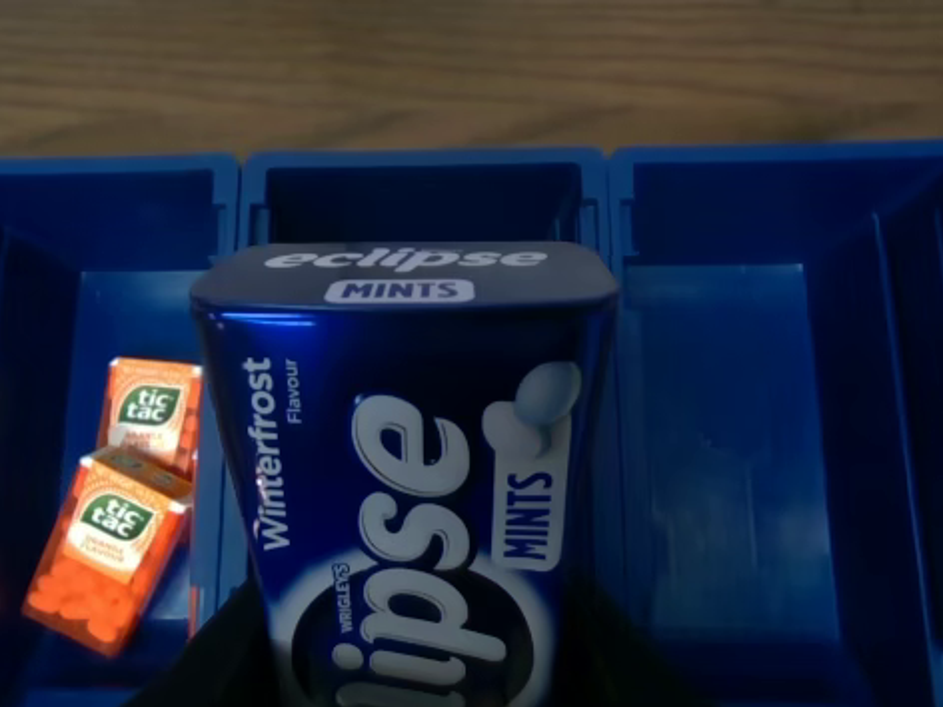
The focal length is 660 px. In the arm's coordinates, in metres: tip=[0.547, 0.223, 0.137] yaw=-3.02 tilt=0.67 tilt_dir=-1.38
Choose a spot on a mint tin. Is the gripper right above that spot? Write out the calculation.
Mint tin: at (410, 502)
Where the gripper would land: (437, 566)
Gap right in the picture ~ -0.001 m
Gap up in the picture ~ 0.010 m
Picture right, in the arm's axes = (cos(yaw), sin(yaw)) = (cos(-3.02), sin(-3.02)) = (-0.993, -0.121)
Picture up, in the arm's axes = (-sin(yaw), cos(yaw)) = (0.121, -0.993)
Move = gap right * picture right + gap up * picture up = -0.001 * (-0.993, -0.121) + 0.010 * (0.121, -0.993) = (0.002, -0.010) m
Goal = tip + move = (0.547, 0.223) + (0.002, -0.010) = (0.549, 0.213) m
Length of the move = sqrt(0.002**2 + (-0.010)**2) = 0.010 m
Lined up (within 0.02 m)? 0.010 < 0.02, so yes
